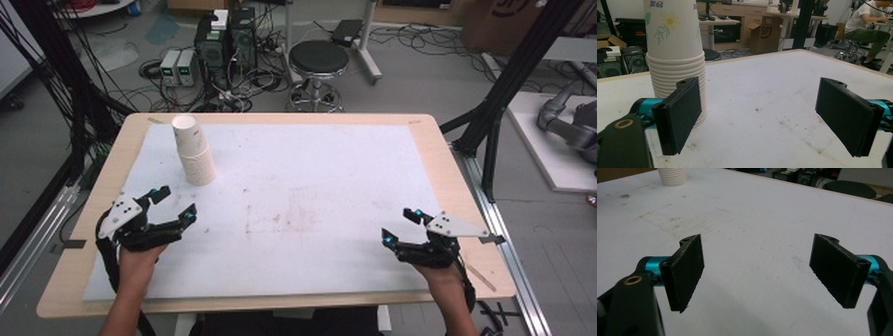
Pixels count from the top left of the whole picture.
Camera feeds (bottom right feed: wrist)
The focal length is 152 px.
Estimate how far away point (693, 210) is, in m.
0.33
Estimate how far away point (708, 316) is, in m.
0.16
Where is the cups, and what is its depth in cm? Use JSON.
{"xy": [671, 176], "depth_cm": 43.2}
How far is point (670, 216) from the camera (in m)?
0.32
